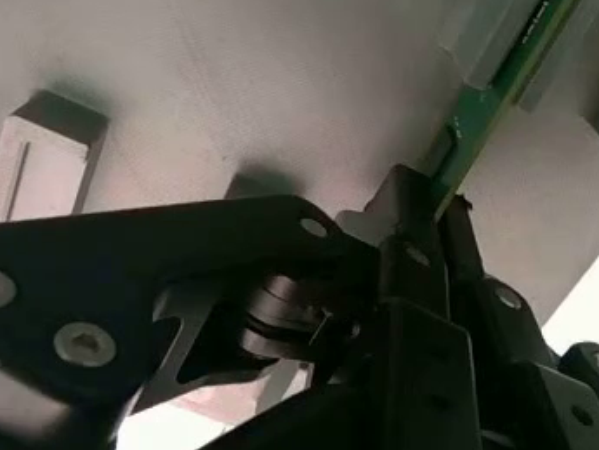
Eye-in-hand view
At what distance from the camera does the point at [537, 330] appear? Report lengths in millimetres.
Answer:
Its depth is about 119 millimetres.
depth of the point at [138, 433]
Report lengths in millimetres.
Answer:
Around 217 millimetres.
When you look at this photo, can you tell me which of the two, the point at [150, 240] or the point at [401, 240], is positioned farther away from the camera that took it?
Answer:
the point at [401, 240]
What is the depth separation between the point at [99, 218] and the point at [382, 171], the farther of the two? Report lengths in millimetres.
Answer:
by 61 millimetres
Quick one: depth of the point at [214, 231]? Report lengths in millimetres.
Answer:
Close to 106 millimetres.
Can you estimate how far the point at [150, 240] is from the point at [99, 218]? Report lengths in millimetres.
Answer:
It's about 7 millimetres.
